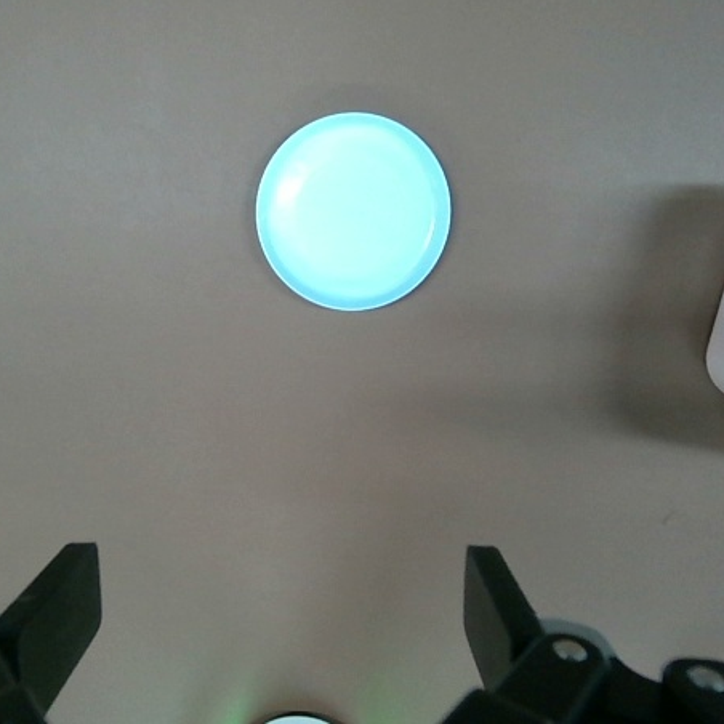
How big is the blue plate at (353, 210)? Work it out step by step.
Actual span ~ 18.6 cm
Edge pixels: (353, 112), (353, 309)
Apparent span = 309 - 112 = 197 px
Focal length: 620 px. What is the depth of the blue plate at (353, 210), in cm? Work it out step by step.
Depth = focal length * actual span / apparent span = 620 * 18.6 / 197 = 58.5 cm
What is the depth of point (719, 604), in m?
0.665
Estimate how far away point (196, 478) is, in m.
0.666
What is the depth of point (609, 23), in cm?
56.7
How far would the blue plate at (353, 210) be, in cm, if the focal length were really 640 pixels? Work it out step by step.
Depth = focal length * actual span / apparent span = 640 * 18.6 / 197 = 60.4 cm
